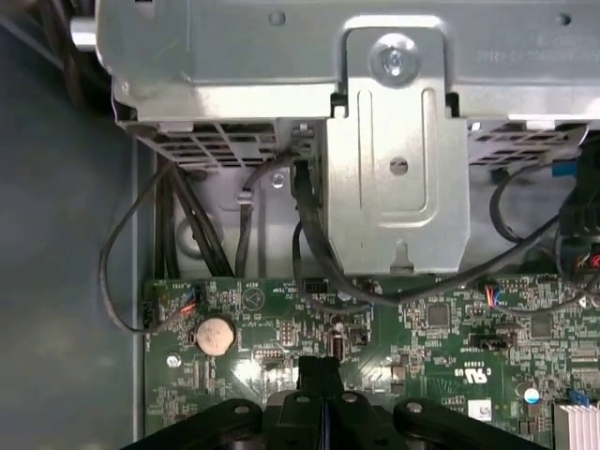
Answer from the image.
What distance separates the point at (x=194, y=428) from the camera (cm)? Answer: ~9.5 cm
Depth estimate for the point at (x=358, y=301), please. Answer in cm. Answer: ~20.6 cm
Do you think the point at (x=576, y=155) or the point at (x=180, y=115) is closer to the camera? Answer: the point at (x=180, y=115)
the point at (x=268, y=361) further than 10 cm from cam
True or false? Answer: true
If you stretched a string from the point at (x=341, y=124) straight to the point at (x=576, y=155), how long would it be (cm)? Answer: ~13.0 cm
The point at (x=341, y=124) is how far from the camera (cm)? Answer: ~12.6 cm
